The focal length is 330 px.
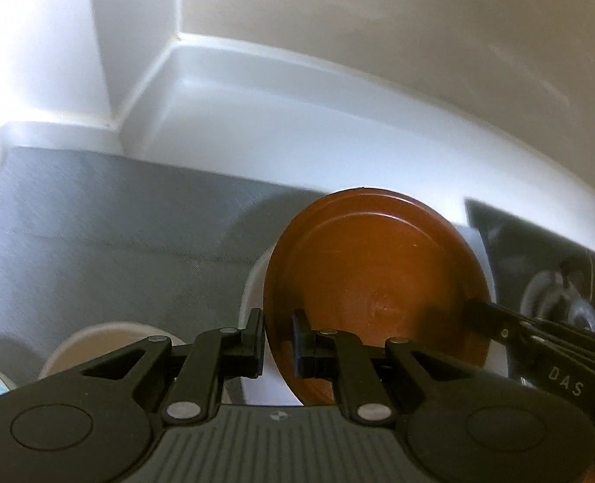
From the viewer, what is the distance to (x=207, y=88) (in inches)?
12.40

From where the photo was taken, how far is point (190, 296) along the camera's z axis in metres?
0.213

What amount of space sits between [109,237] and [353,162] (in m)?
0.236

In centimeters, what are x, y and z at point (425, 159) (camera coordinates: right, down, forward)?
(15.0, -9.4, 34.3)

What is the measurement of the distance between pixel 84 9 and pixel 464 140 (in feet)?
1.350

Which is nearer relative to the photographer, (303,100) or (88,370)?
(88,370)

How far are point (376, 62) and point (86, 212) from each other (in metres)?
0.313

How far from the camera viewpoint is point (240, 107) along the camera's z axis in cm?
31.2

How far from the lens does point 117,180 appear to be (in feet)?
0.761

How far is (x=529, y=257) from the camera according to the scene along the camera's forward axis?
318 mm

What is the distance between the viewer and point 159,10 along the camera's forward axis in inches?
8.16

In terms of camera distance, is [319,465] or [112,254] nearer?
[319,465]

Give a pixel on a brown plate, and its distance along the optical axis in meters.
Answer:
[378, 283], 0.176 meters

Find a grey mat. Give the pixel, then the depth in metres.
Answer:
(95, 217), 0.216 metres

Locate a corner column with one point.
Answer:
(29,35)

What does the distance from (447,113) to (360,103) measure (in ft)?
0.354

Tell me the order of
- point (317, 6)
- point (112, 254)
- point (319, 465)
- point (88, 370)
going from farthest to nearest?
point (317, 6), point (112, 254), point (88, 370), point (319, 465)

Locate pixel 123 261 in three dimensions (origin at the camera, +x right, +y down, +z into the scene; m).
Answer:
(-0.128, 0.015, 0.210)

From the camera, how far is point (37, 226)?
19.9 centimetres

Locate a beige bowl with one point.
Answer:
[90,343]

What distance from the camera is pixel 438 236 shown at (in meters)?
0.186
